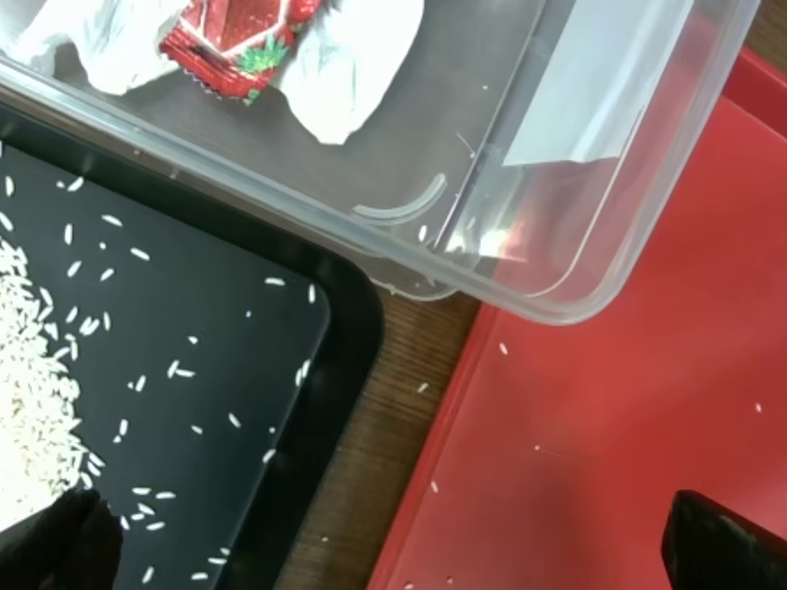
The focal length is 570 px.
Q1. How much lateral travel brings the tool tip in line with the red wrapper? (in m) Use a full sentence.
A1. The horizontal offset in the image from the tool tip to the red wrapper is 0.050 m left.

Q2. In the tool frame, what's the up-or-down component of the offset to the red wrapper from the tool axis? (in m) Use a full sentence.
A2. The gripper's vertical error to the red wrapper, expressed in its own frame, is 0.073 m up.

Q3. In gripper-forward terms, how far away is the red wrapper from the tips? (in m) Use a full sentence.
A3. Only counting the approach direction, the red wrapper is forward of the fingertip plane by 0.130 m.

